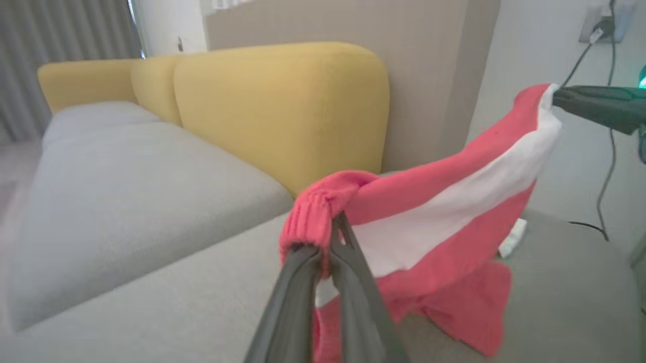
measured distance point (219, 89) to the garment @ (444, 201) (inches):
38
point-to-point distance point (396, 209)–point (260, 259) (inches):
11
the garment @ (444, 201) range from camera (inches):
5
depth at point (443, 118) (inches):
27
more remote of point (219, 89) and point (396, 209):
point (219, 89)
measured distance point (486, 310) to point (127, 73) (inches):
112
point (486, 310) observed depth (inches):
11
